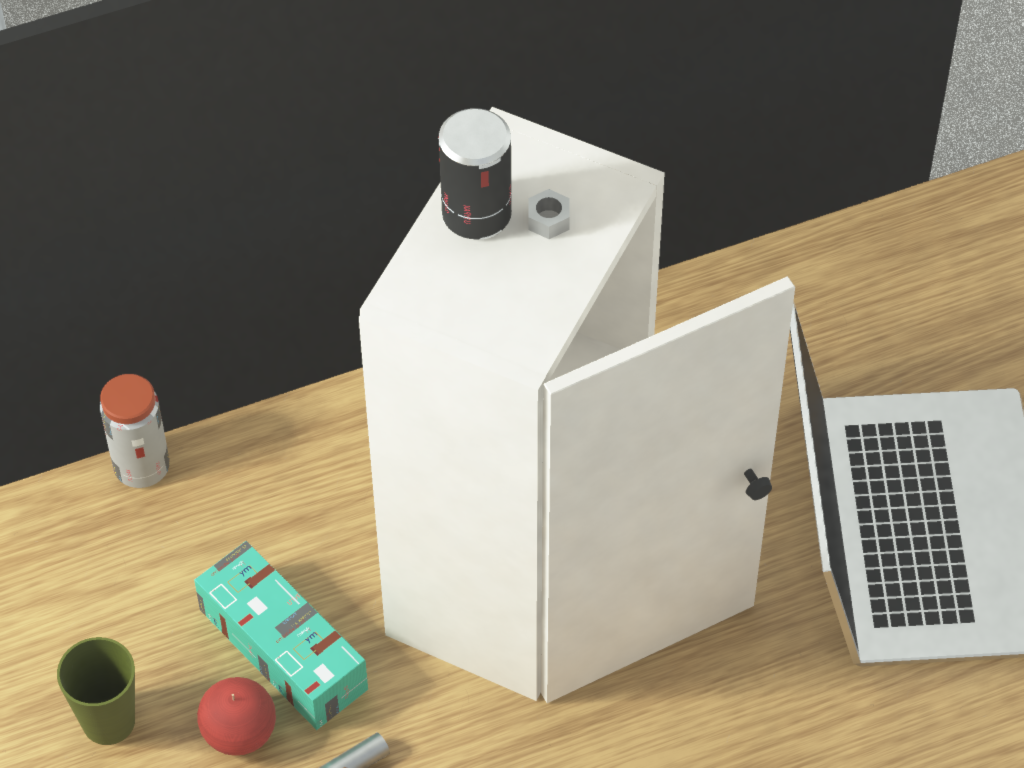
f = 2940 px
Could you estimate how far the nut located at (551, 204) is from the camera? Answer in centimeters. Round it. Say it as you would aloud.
Two hundred seventy-eight centimetres.

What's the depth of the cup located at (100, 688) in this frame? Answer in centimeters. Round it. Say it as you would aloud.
Three hundred sixteen centimetres.

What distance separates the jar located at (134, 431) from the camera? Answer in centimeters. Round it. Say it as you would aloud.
Three hundred twenty-three centimetres.

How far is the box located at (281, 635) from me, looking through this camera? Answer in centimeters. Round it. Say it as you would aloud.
Three hundred fifteen centimetres.

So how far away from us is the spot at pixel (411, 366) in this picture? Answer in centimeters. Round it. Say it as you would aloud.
Two hundred seventy-five centimetres.

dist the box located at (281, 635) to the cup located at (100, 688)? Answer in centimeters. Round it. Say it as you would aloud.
Twenty centimetres.

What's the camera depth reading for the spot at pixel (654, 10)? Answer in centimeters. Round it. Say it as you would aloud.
Three hundred fifty-three centimetres.

